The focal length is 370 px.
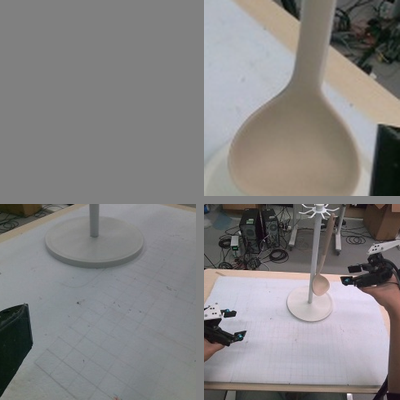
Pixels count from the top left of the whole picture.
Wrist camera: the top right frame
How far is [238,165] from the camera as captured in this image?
0.248 meters

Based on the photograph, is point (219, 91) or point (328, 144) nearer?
point (328, 144)

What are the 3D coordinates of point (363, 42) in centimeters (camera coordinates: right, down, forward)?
(25.6, -23.4, 169.8)

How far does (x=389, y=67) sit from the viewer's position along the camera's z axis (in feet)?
5.305

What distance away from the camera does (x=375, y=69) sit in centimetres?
160.2

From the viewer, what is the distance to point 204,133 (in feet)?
1.435

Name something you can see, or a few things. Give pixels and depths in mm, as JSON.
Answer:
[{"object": "wooden spoon", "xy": [293, 156], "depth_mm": 254}]

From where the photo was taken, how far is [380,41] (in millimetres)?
1659

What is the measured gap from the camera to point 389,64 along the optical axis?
1628 mm

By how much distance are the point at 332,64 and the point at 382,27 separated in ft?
4.058

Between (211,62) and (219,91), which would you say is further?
(211,62)

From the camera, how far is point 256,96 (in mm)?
491

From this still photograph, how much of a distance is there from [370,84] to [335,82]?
5.1cm

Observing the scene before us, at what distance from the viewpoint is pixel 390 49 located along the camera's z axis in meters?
1.640

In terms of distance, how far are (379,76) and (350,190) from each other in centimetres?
135.8

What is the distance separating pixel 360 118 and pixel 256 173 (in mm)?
251

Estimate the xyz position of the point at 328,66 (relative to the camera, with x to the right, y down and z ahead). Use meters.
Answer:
(0.037, -0.046, 0.566)
